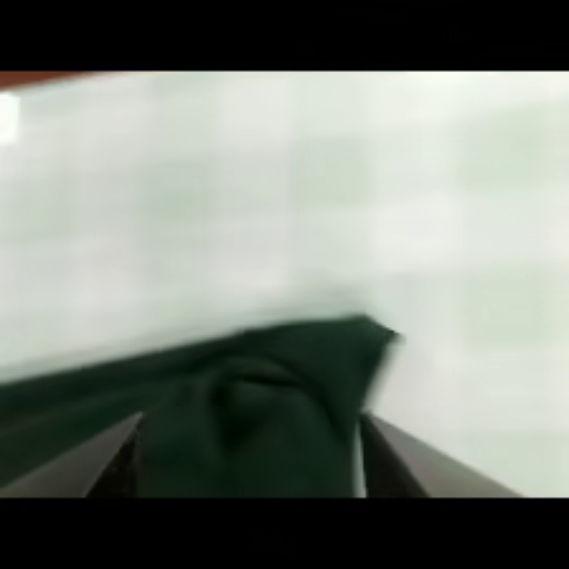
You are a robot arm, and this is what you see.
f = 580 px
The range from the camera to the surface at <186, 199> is 0.318 metres.
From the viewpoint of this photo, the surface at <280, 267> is 0.302 metres away.
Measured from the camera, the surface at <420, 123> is 0.296 metres away.
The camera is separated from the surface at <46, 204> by 0.334 metres.
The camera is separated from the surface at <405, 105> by 0.299 metres.
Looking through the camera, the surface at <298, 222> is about 0.303 metres away.
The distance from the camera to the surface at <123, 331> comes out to 0.314 metres.
